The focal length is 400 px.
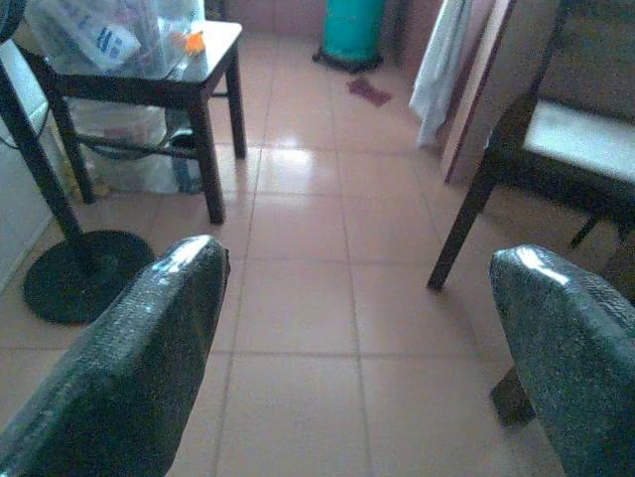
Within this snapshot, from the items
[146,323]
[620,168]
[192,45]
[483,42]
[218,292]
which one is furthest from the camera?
[483,42]

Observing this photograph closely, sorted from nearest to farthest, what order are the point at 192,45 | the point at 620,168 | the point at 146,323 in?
1. the point at 146,323
2. the point at 620,168
3. the point at 192,45

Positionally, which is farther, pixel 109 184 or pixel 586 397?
pixel 109 184

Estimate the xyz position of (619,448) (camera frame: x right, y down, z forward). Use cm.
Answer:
(4.6, 3.3, 6.2)

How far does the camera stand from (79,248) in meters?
0.89

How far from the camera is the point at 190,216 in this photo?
3.693 ft

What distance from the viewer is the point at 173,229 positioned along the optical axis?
3.567ft

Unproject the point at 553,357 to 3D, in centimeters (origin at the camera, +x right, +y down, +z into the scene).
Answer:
(4.5, 2.3, 7.6)

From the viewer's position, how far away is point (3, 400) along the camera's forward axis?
75.8 cm

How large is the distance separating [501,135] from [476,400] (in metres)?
0.53

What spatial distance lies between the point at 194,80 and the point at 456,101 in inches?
33.50

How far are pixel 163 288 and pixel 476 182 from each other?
80.8 cm

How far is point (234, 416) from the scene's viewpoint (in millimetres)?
769

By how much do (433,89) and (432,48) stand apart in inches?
5.29

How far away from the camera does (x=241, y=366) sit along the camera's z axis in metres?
0.84

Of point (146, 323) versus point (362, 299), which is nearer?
point (146, 323)

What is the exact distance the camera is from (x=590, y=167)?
2.374 ft

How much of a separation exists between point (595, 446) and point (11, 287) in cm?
114.4

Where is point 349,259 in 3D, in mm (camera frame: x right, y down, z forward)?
(81, 68, 1059)

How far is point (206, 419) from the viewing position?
761mm

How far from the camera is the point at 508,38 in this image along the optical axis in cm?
103.1

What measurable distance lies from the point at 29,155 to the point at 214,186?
1.308 feet

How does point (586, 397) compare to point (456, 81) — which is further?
point (456, 81)
